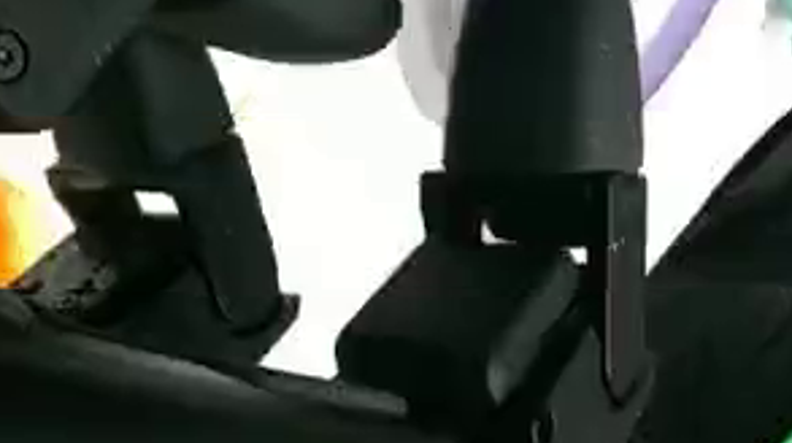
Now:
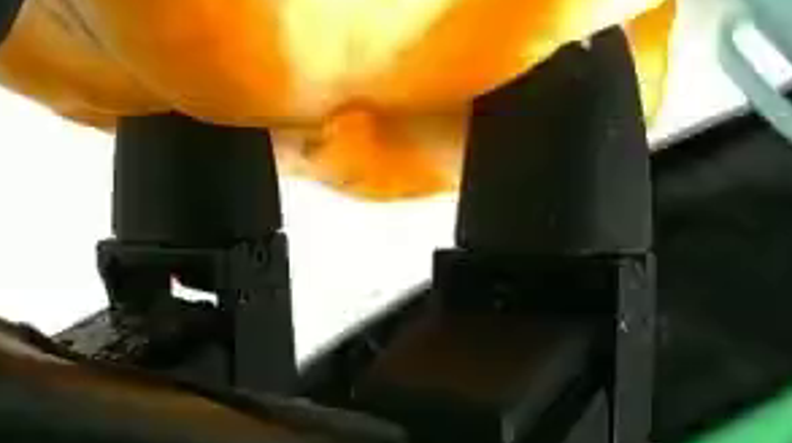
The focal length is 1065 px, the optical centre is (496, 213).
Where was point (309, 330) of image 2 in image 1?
hidden
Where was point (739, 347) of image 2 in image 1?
out of view
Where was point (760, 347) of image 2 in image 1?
out of view
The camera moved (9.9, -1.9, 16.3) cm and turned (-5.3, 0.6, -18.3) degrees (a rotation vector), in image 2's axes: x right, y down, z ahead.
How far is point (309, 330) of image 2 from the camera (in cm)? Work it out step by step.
Same point in image 1: hidden, so can't triangulate
Estimated depth ~ 46.2 cm
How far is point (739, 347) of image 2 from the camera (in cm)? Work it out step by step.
Same point in image 1: out of view, so can't triangulate
Estimated depth ~ 80.6 cm
